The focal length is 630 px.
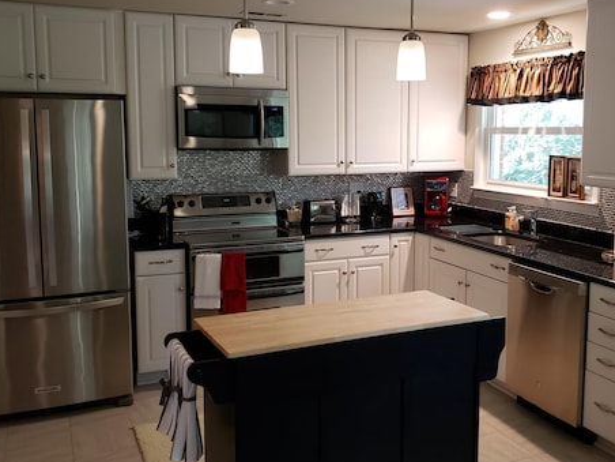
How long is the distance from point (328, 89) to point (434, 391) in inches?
103

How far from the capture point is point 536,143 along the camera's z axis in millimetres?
4220

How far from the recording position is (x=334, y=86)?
4441mm

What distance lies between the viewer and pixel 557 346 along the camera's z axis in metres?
3.24

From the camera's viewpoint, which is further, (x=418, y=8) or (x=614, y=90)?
(x=418, y=8)

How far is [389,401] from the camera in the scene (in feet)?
7.66

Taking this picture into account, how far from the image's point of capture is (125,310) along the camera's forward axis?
3780 millimetres

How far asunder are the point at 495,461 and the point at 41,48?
3.34 m

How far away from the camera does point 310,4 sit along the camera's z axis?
3.64 m

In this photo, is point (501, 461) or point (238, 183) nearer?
point (501, 461)

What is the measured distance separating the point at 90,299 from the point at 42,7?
169 centimetres

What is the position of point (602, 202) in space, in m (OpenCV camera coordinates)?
(1.76, -0.17, 3.66)

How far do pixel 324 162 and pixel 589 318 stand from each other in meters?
2.14

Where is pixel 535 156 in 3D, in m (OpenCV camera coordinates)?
(1.57, -0.52, 4.25)

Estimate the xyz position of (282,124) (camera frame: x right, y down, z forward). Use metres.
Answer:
(-0.17, -0.73, 4.32)

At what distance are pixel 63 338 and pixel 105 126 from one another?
3.96ft

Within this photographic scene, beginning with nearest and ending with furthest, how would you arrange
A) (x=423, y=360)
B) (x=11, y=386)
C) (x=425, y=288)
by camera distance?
(x=423, y=360)
(x=11, y=386)
(x=425, y=288)

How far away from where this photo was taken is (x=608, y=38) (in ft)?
10.2

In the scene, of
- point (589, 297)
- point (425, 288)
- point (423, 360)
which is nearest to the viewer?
point (423, 360)

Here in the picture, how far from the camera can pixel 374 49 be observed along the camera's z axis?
4501mm

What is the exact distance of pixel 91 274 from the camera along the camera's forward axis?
366 centimetres

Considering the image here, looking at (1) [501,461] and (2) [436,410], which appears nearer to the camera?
(2) [436,410]

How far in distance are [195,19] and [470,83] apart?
208 centimetres
